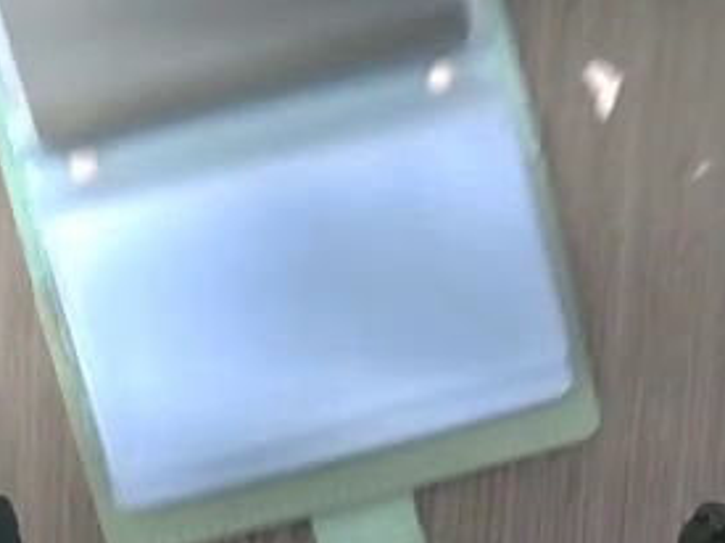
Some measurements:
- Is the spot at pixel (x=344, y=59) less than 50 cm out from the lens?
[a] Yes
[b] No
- [a] Yes
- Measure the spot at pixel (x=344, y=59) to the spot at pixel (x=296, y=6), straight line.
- 1.4 cm.
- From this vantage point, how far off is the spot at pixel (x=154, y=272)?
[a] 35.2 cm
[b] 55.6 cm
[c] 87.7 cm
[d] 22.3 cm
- [d] 22.3 cm
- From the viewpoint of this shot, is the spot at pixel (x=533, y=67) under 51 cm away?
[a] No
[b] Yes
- [b] Yes
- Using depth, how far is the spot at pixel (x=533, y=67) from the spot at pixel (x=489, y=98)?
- 1.4 cm.
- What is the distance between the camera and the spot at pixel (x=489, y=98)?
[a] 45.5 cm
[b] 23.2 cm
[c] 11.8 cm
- [b] 23.2 cm
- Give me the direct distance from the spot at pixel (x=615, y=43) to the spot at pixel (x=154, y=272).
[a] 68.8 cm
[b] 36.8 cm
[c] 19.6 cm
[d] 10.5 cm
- [d] 10.5 cm
